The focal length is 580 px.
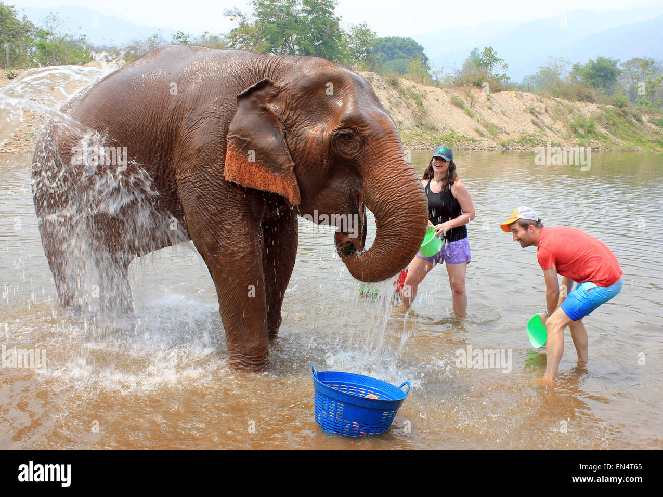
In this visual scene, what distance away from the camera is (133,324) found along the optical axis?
18.4ft

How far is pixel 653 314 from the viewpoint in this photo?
6485 mm

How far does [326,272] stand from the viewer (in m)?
7.86

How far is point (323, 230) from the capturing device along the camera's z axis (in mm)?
10656

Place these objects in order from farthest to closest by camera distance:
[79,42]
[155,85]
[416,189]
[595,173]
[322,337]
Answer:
[79,42], [595,173], [322,337], [155,85], [416,189]

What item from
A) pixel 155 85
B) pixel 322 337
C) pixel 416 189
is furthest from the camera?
pixel 322 337

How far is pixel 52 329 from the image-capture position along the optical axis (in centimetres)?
538

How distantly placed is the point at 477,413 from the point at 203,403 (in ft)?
6.36

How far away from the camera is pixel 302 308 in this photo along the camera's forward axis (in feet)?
21.3

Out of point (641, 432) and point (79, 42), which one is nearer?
point (641, 432)

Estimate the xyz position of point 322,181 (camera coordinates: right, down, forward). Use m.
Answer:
(-0.06, -0.46, 3.94)

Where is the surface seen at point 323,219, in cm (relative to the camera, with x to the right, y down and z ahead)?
(-5, -21, 407)

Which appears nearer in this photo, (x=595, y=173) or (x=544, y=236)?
(x=544, y=236)

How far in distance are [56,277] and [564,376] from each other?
15.0 ft

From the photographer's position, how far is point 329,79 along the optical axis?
387cm

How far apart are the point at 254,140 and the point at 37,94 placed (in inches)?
653

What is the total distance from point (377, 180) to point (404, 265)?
0.57 metres

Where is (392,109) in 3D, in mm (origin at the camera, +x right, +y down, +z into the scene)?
(4096, -9254, 38728)

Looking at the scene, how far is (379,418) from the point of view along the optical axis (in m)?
3.53

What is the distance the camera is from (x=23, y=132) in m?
20.0

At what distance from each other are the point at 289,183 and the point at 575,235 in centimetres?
256

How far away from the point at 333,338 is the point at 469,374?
1391 millimetres

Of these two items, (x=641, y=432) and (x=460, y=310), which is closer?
(x=641, y=432)
